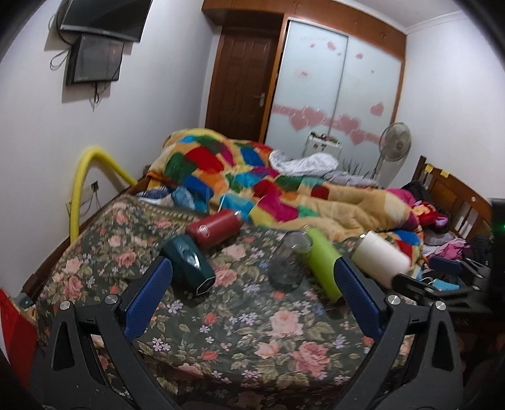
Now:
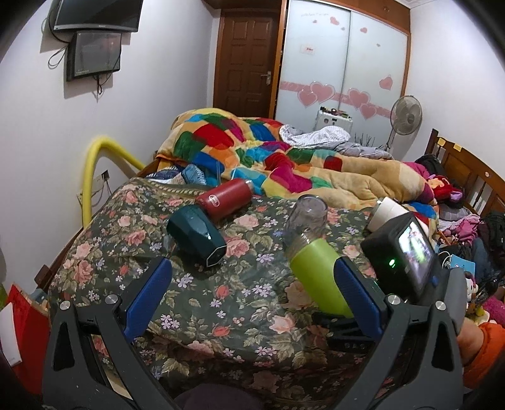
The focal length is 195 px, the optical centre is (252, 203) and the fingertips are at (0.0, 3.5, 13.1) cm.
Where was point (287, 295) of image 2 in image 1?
[272, 323]
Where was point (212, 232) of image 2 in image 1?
[202, 263]
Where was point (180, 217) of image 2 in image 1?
[171, 246]
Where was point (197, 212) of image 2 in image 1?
[188, 241]
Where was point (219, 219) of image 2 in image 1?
[208, 248]
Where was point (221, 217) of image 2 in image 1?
[210, 246]
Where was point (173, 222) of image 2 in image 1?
[164, 251]
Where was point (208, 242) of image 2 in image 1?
[198, 273]
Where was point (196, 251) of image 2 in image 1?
[186, 279]
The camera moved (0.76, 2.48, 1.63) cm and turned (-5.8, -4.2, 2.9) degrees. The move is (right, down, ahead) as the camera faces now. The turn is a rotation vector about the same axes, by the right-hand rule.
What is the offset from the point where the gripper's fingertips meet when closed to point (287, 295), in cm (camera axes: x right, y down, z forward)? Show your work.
Match in image 1: (272, 323)
Lens distortion: too large to triangulate
Depth by eye ≈ 26.5 cm
Right of the camera ≈ 5.2 cm
Down from the camera ≈ 13.8 cm
Offset = (right, down, depth) - fingertips = (5.2, 13.8, 26.5) - (0.0, 3.5, 13.1) = (5.2, 10.3, 13.4) cm
Between the fingers? no
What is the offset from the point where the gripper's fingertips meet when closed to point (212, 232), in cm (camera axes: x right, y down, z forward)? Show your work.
Match in image 1: (202, 263)
Lens distortion: too large to triangulate
Depth by eye ≈ 28.6 cm
Right of the camera ≈ -6.0 cm
Down from the camera ≈ 4.4 cm
Offset = (right, down, depth) - fingertips = (-6.0, 4.4, 28.6) - (0.0, 3.5, 13.1) = (-6.0, 0.9, 15.5) cm
Between the fingers? no
